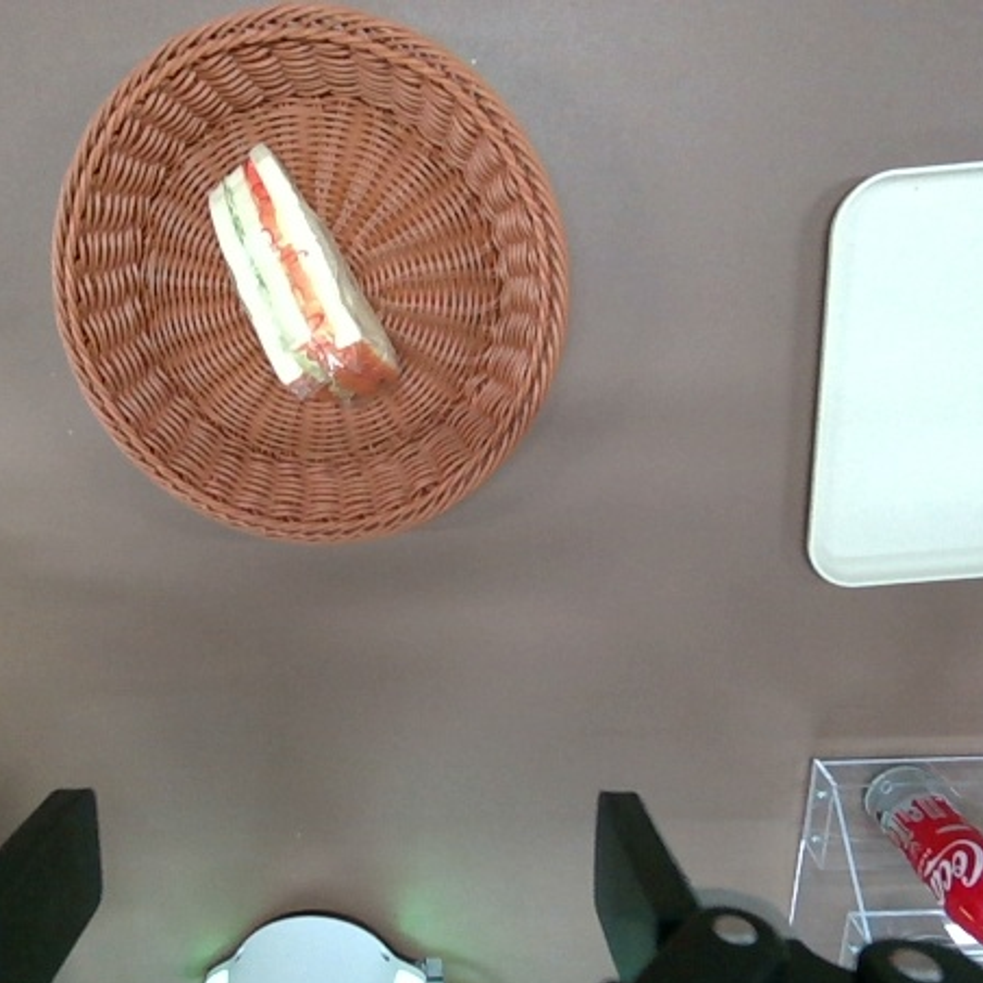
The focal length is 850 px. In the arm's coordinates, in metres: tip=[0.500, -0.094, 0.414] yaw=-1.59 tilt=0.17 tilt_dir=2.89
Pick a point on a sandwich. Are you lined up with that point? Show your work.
Sandwich: pixel (320, 336)
Spot straight below the gripper: (417, 415)
Gap right in the image ≈ -0.043 m
Gap up in the image ≈ 0.061 m
Image right, in the arm's axes = (cos(yaw), sin(yaw)) = (cos(-1.59), sin(-1.59)) = (-0.019, -1.000)
Image up, in the arm's axes = (-sin(yaw), cos(yaw)) = (1.000, -0.019)
Move = gap right · image right + gap up · image up = -0.043 · (-0.019, -1.000) + 0.061 · (1.000, -0.019) = (0.062, 0.042) m
Target = tip + move = (0.500, -0.094) + (0.062, 0.042) = (0.562, -0.052) m
Length of the move = √(0.062² + 0.042²) = 0.075 m
Lined up (within 0.02 m)? 0.075 ≥ 0.02, so no
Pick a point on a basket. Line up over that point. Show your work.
Basket: pixel (422, 175)
Spot straight below the gripper: (417, 415)
Gap right in the image ≈ 0.004 m
Gap up in the image ≈ 0.142 m
Image right, in the arm's axes = (cos(yaw), sin(yaw)) = (cos(-1.59), sin(-1.59)) = (-0.019, -1.000)
Image up, in the arm's axes = (-sin(yaw), cos(yaw)) = (1.000, -0.019)
Move = gap right · image right + gap up · image up = 0.004 · (-0.019, -1.000) + 0.142 · (1.000, -0.019) = (0.142, -0.007) m
Target = tip + move = (0.500, -0.094) + (0.142, -0.007) = (0.642, -0.101) m
Length of the move = √(0.142² + (-0.007)²) = 0.142 m
Already lined up (within 0.02 m)? 0.142 ≥ 0.02, so no
